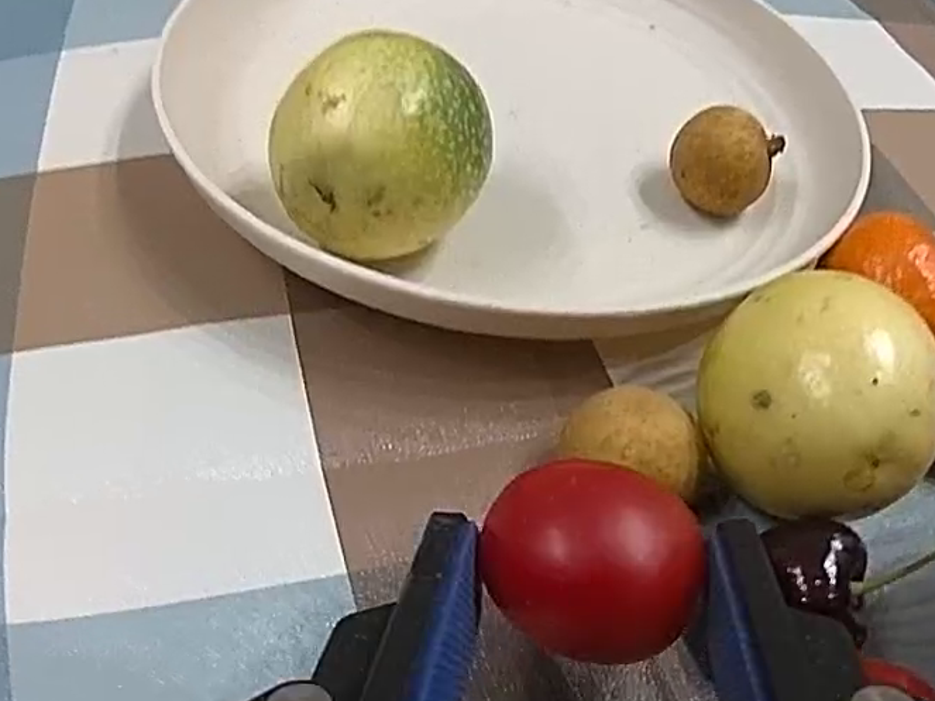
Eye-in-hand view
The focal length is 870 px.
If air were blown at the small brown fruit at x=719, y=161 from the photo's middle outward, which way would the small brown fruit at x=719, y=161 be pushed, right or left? right
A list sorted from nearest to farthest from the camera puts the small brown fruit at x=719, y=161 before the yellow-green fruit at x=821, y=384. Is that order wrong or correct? wrong
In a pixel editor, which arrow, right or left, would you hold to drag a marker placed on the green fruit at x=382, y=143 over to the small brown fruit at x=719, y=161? right
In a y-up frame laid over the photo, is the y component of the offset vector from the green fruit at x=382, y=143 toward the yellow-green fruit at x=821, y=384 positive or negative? negative
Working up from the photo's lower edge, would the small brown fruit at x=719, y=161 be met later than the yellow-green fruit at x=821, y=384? yes
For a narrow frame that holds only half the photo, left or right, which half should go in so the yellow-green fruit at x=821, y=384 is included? right
